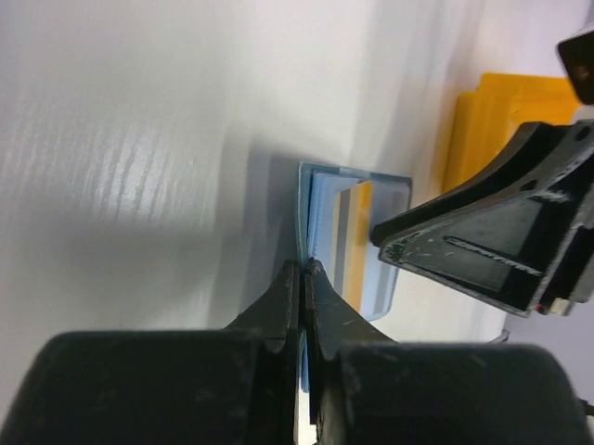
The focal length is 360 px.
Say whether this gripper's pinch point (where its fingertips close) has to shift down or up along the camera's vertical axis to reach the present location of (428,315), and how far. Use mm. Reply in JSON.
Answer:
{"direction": "down", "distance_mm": 72}

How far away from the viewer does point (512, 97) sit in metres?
0.27

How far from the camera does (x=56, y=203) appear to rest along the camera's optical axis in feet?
0.33

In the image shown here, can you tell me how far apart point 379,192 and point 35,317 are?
0.572 feet

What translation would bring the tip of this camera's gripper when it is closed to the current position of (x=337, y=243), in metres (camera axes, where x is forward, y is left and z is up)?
(0.032, -0.017, 0.009)

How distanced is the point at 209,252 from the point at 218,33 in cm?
8.0

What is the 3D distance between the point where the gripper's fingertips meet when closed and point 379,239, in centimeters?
8.3

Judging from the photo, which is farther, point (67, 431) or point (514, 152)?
point (514, 152)

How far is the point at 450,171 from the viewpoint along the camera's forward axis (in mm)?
304

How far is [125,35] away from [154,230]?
0.198 ft

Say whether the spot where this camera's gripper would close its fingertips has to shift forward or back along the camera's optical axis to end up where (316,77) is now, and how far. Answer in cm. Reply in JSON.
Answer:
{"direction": "forward", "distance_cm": 1.9}

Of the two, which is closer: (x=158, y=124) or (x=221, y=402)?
(x=221, y=402)

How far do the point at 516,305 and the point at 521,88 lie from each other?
0.568 ft

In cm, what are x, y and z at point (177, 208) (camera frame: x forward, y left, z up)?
(12.9, 4.4, 0.5)

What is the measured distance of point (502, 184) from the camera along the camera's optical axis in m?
0.21

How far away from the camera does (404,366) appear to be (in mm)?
32

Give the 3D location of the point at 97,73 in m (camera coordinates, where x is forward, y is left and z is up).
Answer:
(0.101, 0.058, 0.042)

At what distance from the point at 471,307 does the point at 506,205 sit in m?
0.36

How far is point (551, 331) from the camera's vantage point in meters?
0.71

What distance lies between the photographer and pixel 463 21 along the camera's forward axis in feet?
0.91

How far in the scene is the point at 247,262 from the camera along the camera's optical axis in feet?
0.52

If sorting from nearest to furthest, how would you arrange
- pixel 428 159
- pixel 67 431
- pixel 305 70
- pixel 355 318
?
pixel 67 431, pixel 355 318, pixel 305 70, pixel 428 159

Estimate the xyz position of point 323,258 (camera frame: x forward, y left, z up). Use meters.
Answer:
(0.169, -0.010, -0.016)

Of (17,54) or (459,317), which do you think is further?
(459,317)

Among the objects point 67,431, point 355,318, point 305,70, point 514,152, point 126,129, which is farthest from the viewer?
point 514,152

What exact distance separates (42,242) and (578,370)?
0.88 metres

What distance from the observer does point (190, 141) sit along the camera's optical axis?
0.13m
